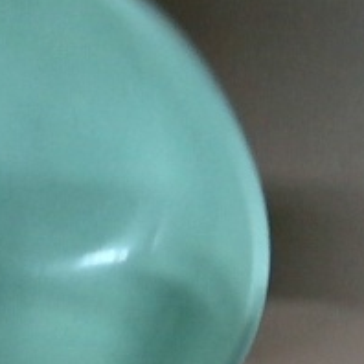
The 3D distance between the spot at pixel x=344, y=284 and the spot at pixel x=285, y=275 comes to 17 millimetres.
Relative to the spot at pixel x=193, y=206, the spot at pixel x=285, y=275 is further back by 30 millimetres.
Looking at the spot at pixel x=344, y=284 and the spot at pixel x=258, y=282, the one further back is the spot at pixel x=344, y=284.
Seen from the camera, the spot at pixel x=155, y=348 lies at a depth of 184 millimetres.
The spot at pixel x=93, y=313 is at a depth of 196 millimetres.
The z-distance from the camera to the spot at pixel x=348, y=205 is 196 millimetres.
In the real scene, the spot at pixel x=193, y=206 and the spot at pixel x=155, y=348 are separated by 38 millimetres, point to point.
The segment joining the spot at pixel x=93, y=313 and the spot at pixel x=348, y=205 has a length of 76 millimetres.
